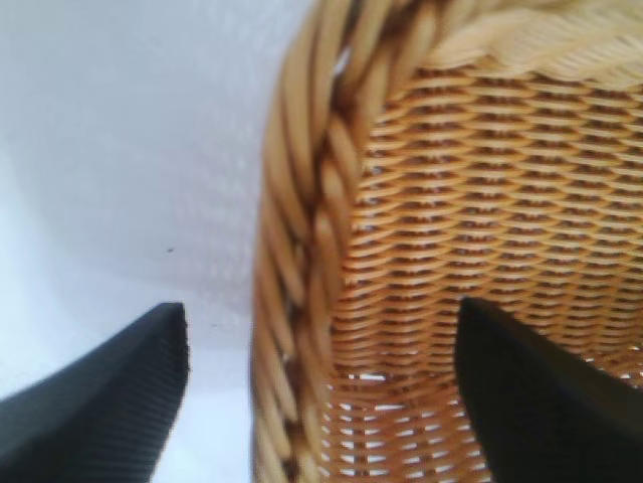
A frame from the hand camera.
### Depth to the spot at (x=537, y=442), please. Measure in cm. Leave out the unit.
8.5

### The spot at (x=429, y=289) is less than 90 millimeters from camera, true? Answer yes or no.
no

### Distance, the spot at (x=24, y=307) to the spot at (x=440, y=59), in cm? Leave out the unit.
15.9

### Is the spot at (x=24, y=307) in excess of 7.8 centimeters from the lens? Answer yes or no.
yes

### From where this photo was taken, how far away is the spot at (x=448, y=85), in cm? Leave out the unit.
16.3

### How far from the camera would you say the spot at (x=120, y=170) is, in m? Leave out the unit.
0.165

